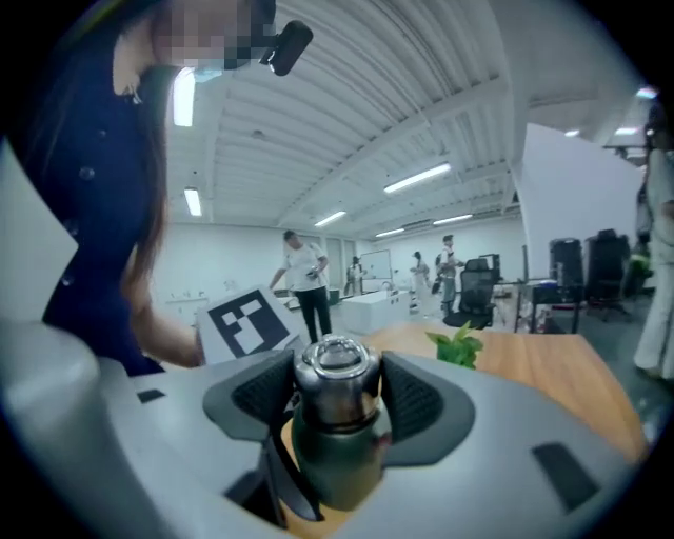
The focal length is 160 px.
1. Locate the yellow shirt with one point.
This image doesn't seem to have a yellow shirt in it.
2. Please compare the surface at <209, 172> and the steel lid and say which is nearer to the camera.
The steel lid
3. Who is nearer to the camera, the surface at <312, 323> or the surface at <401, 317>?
The surface at <312, 323>
